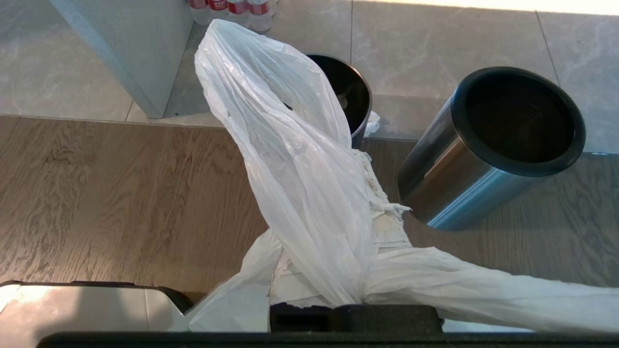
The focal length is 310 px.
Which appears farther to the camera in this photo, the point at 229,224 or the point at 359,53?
the point at 359,53

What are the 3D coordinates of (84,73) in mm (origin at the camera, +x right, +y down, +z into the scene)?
(-673, -309, 929)

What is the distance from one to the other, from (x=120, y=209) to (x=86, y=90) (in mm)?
407

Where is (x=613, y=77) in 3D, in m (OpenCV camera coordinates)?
(0.934, -0.301, 0.940)

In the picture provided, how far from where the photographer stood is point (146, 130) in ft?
2.774

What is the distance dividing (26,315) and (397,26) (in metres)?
1.135

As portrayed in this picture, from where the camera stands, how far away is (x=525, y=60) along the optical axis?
0.961 metres

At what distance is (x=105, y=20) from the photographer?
24.24 inches

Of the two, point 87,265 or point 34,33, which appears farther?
point 34,33

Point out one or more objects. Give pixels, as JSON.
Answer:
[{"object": "trash bag", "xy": [300, 165]}]

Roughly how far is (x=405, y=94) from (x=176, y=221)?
2.321 ft

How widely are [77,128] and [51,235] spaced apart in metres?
0.298

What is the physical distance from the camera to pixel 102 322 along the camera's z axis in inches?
18.14

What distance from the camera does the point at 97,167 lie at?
79.8 cm

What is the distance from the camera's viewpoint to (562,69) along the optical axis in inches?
37.28

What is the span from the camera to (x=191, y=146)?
2.710ft

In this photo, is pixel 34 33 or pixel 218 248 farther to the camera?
pixel 34 33

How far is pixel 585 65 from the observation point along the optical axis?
958 millimetres
